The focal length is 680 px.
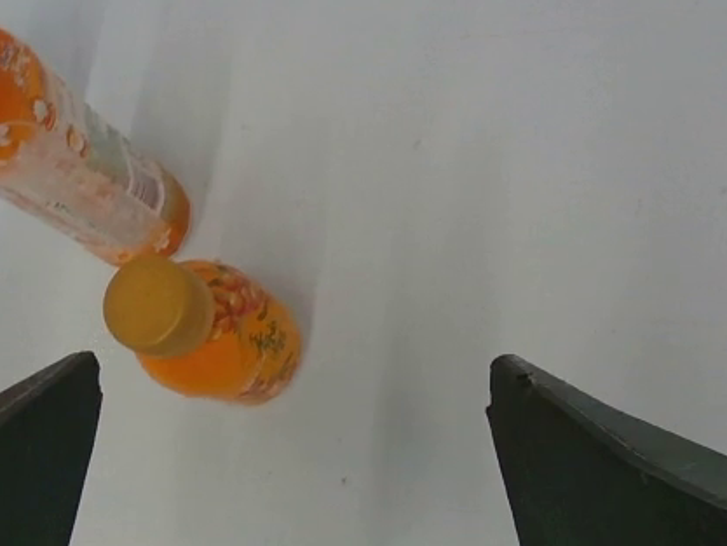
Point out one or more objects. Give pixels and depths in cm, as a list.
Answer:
- tall (28, 129): 25.7 cm

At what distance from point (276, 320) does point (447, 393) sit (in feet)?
0.31

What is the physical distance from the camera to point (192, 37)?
44.6cm

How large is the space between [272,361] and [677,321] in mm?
192

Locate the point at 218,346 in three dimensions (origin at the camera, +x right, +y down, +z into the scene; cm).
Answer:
(-6.1, 3.1, 28.3)

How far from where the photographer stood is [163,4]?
0.46m

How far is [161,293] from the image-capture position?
26.1 cm

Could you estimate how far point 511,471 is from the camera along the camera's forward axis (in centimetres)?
13.5

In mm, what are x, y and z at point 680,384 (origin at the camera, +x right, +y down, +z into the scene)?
(145, 52, 326)

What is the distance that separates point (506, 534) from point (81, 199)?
0.25 metres

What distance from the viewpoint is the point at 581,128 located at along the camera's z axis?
37.2 cm

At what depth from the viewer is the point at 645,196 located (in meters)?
0.35

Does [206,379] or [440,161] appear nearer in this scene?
[206,379]

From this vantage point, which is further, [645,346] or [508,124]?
[508,124]

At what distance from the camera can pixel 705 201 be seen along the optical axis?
0.35 metres

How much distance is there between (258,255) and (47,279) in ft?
0.47

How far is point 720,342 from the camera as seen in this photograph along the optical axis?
1.075 ft
